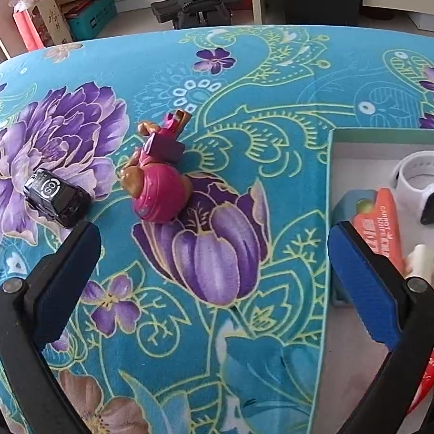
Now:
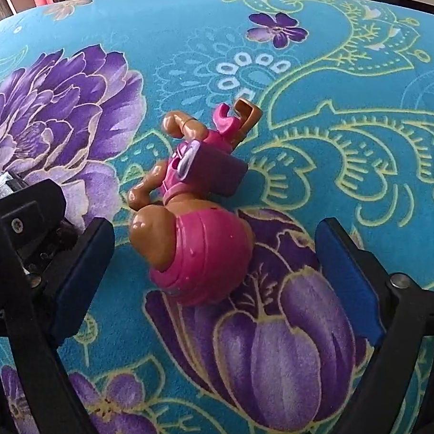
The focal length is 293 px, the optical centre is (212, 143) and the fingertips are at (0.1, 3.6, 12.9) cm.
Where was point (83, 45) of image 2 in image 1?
[81, 83]
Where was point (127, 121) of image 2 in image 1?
[118, 131]
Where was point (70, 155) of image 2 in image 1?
[82, 155]
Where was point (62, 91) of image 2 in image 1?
[70, 116]
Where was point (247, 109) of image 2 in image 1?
[181, 114]
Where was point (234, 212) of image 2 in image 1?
[181, 173]
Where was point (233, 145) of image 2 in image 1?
[176, 135]
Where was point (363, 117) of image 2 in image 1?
[267, 112]
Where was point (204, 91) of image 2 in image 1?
[165, 108]
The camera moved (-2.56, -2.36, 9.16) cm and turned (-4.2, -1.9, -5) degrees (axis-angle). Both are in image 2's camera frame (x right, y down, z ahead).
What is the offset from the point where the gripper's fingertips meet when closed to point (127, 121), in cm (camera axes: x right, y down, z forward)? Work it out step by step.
In image 1: (118, 131)
Lens distortion: small
Without the rotation = (118, 131) rotated by (4.2, 1.9, 5) degrees = (130, 102)
Parallax in y = 102 - 121 = -19 px
Pixels from centre = 102 - 143 = -41 px
Depth = (focal length * move down - pixels from centre * move ahead) / parallax = (293 * (-2.36) - (-41) * 9.16) / (-19) = (-691.48 - (-375.56)) / (-19) = -315.92 / (-19) = 16.6 cm
Right of the camera = (x - centre x) * depth / focal length = (127 - 212) * 16.6 / 293 = -4.8 cm
Down from the camera = (y - centre y) * depth / focal length = (121 - 143) * 16.6 / 293 = -1.2 cm
Offset = (right, down, depth) - fingertips = (-4.8, -1.2, 16.6) - (0.1, 3.6, 12.9) = (-4.9, -4.8, 3.7) cm
Would the fingertips close on that exact spot? no
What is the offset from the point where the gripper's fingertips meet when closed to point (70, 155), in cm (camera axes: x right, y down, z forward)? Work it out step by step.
In image 1: (82, 155)
Lens distortion: noticeable, but triangulation still works here
Without the rotation = (82, 155) rotated by (4.2, 1.9, 5) degrees = (94, 123)
Parallax in y = 123 - 155 = -32 px
Pixels from centre = 123 - 143 = -20 px
Depth = (focal length * move down - pixels from centre * move ahead) / parallax = (293 * (-2.36) - (-20) * 9.16) / (-32) = (-691.48 - (-183.2)) / (-32) = -508.28 / (-32) = 15.9 cm
Right of the camera ~ -8.4 cm
Down from the camera ~ 0.7 cm
Offset = (right, down, depth) - fingertips = (-8.4, 0.7, 15.9) - (0.1, 3.6, 12.9) = (-8.5, -2.9, 3.0) cm
Would the fingertips close on that exact spot? no
